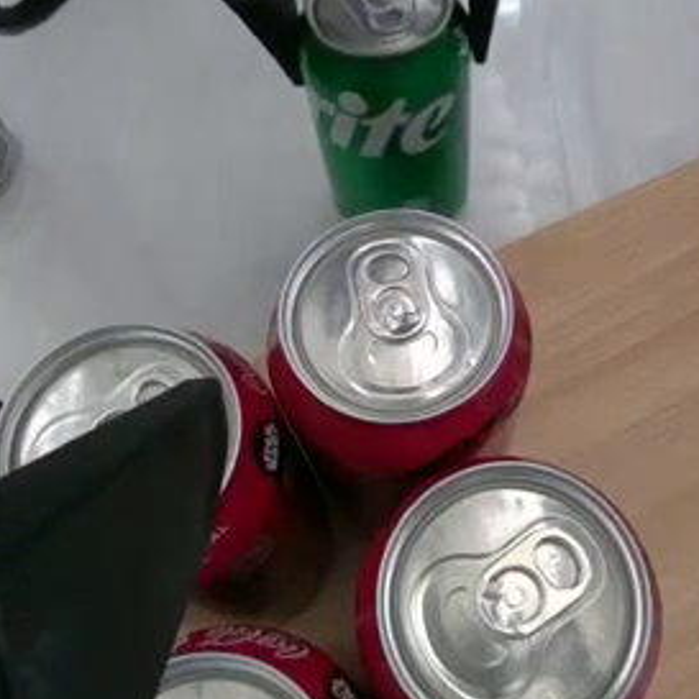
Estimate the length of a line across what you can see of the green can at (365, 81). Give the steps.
Real span ≈ 5.9 cm
Edge pixels: (305, 81), (469, 81)
Apparent span = 469 - 305 = 164 px
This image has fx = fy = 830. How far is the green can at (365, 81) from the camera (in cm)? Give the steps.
Distance = focal length * real span / apparent span = 830 * 5.9 / 164 = 29.9 cm
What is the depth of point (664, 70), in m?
0.436
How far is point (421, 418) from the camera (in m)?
0.182
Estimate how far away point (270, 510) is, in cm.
19.1
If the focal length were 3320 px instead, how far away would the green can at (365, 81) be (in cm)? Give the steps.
Distance = focal length * real span / apparent span = 3320 * 5.9 / 164 = 119.4 cm
